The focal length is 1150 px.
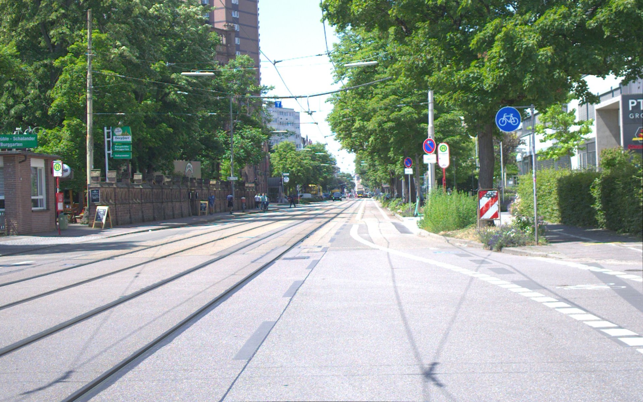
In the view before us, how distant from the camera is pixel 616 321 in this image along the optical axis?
1243cm

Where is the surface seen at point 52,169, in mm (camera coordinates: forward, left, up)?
(51733, 12032, 1246)

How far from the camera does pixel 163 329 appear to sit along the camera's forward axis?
13093 mm

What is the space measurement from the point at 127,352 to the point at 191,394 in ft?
8.99

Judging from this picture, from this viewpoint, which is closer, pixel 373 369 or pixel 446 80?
pixel 373 369

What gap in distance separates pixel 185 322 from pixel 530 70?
14.4 metres

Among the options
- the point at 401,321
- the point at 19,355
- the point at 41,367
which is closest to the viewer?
the point at 41,367

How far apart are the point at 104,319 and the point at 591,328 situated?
613 centimetres

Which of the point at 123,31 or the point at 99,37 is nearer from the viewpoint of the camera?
the point at 99,37

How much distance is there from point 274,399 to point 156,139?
224ft

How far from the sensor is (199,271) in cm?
2342

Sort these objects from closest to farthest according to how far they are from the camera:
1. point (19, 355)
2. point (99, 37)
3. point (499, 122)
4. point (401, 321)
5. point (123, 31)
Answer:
point (19, 355) → point (401, 321) → point (499, 122) → point (99, 37) → point (123, 31)

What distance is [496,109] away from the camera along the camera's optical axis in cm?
2760

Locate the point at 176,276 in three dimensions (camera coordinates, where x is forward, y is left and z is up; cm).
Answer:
(2226, 276, -152)

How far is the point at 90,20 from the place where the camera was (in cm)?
6835

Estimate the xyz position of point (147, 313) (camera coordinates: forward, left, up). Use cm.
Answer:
(1494, 224, -151)

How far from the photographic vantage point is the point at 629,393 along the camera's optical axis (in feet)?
26.5

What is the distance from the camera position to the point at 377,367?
977 centimetres

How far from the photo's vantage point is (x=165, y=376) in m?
9.58

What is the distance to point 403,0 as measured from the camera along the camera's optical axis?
1394 inches

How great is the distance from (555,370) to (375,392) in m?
1.73

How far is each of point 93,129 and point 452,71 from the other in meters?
36.8
